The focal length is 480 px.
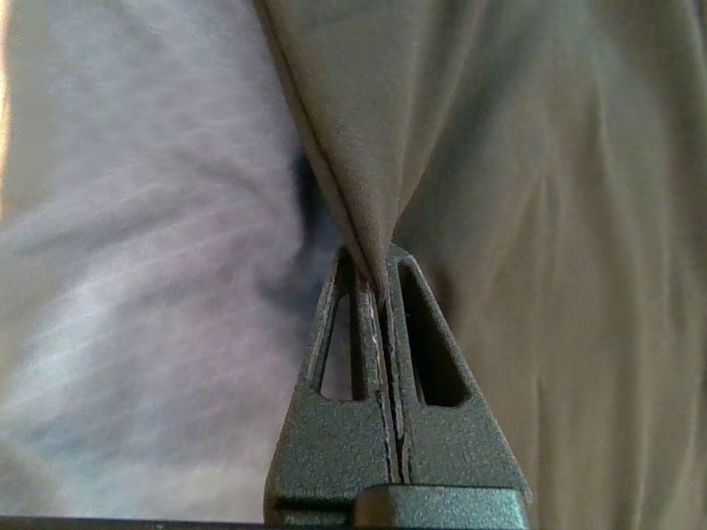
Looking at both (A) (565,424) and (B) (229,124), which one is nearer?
(B) (229,124)

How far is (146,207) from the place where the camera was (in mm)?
132

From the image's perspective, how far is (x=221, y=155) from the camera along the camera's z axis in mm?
135

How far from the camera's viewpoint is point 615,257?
0.648 ft

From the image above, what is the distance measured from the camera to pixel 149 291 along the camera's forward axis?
134mm

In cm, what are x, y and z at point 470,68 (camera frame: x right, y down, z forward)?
(3.9, -6.6, 16.3)

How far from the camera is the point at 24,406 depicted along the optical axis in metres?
0.13

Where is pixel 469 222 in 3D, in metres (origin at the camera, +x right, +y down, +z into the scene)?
(0.038, -0.014, 0.161)

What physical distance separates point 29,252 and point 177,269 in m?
0.04

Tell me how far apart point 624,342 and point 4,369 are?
0.22 m

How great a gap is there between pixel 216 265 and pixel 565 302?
133 millimetres

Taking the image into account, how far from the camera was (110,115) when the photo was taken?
13.3cm

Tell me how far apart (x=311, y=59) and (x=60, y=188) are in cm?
8.0

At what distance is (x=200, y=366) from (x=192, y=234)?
0.04m

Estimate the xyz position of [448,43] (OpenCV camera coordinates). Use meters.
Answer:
(0.030, -0.071, 0.155)

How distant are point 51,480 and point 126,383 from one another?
0.114 ft

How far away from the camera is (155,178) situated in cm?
13.3

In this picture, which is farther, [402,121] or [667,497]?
[667,497]

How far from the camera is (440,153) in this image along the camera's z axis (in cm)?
16.4

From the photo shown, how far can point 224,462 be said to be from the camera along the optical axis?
13.4 cm

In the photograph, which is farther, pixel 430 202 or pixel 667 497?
pixel 667 497
